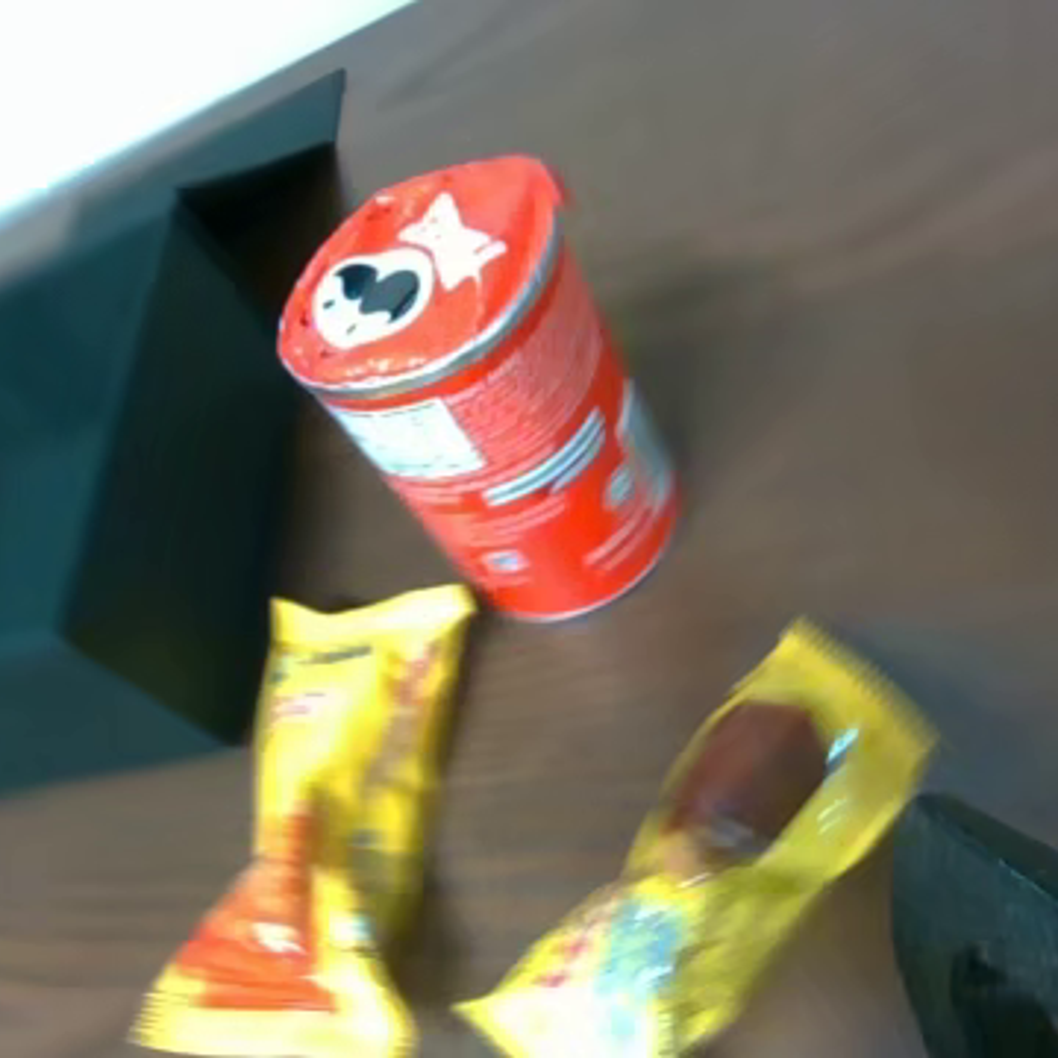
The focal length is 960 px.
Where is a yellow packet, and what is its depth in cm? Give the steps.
Position in the image: (630, 985)
Edges: (644, 823), (782, 942)
Apparent size = sqrt((782 - 644)^2 + (942 - 823)^2) = 182 px
Actual size ≈ 3.5 cm
Distance = focal length * actual size / apparent size = 960 * 3.5 / 182 = 18.5 cm
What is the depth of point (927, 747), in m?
0.20
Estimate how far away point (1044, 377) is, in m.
0.24
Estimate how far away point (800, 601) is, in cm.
23.4
